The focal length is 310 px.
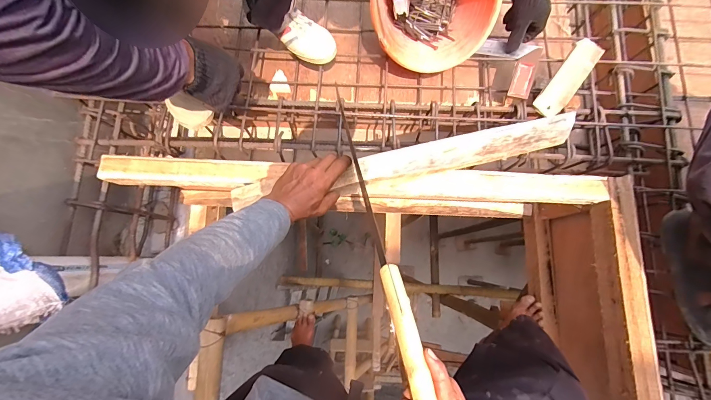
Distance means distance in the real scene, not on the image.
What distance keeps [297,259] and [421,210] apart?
175.0 centimetres

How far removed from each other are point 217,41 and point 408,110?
51.4 cm

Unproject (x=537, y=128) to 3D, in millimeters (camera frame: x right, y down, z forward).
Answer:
(327, -128, 558)

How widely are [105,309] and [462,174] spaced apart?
1.815 feet

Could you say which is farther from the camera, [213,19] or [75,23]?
[213,19]

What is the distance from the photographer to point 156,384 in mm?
211

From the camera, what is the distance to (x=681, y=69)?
738 mm

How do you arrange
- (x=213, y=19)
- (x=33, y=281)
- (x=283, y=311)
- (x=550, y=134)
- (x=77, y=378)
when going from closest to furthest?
1. (x=77, y=378)
2. (x=33, y=281)
3. (x=550, y=134)
4. (x=213, y=19)
5. (x=283, y=311)

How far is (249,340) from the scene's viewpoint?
1.446 m

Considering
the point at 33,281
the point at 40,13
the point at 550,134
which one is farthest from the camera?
the point at 550,134

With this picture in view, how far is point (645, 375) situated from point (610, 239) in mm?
235

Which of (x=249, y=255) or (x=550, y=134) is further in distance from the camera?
(x=550, y=134)

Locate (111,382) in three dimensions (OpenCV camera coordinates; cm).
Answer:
(-14.5, 10.9, 18.4)

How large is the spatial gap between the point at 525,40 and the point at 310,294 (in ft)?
7.346

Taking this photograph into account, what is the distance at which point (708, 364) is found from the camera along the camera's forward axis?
2.110 feet

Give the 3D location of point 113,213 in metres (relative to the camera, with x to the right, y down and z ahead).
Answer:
(-0.609, 0.033, 0.783)

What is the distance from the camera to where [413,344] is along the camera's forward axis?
29.8 cm

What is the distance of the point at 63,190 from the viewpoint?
0.627m

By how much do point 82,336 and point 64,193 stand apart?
61.9 centimetres

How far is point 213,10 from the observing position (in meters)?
0.801

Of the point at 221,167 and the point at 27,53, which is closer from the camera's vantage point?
the point at 27,53

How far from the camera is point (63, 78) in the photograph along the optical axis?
0.900 feet

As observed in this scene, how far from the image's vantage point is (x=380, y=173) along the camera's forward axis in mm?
539
